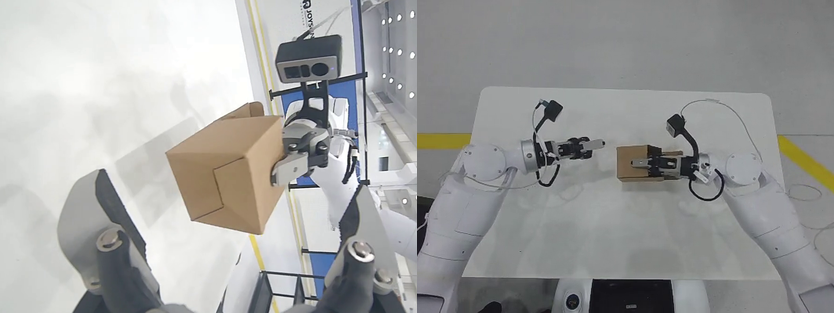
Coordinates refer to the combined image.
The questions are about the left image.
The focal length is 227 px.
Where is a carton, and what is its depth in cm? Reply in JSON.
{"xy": [226, 172], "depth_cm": 18.0}
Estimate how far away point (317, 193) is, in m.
3.528
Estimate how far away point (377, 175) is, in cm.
549.3
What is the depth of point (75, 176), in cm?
19.3
